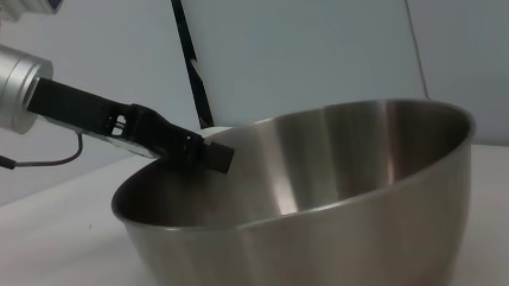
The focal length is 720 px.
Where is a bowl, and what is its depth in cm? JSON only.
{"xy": [331, 224], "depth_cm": 34.4}
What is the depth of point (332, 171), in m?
0.552
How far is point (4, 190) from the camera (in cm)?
86.3
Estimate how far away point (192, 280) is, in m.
0.373
